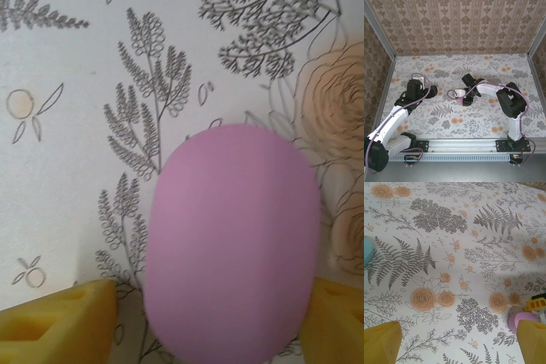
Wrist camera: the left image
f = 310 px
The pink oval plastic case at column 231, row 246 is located 1.3 in from the end effector's fingertips.
